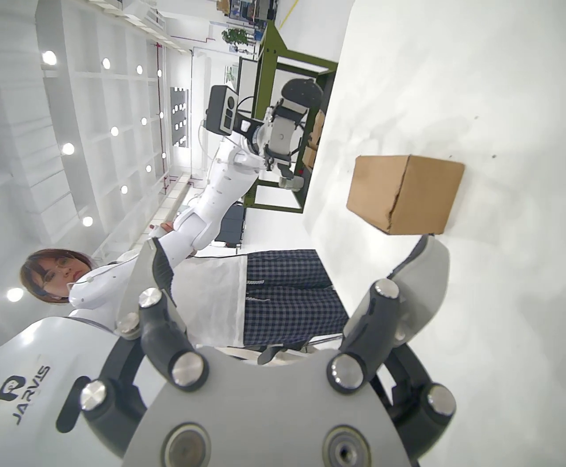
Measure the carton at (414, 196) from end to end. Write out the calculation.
Real size ≈ 12.5 cm
Edge pixels: (350, 186), (453, 203)
Size in the image = sqrt((453 - 350)^2 + (203 - 186)^2) = 104 px
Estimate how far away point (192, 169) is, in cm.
667.8
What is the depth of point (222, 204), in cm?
53.1
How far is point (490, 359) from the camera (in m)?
0.18
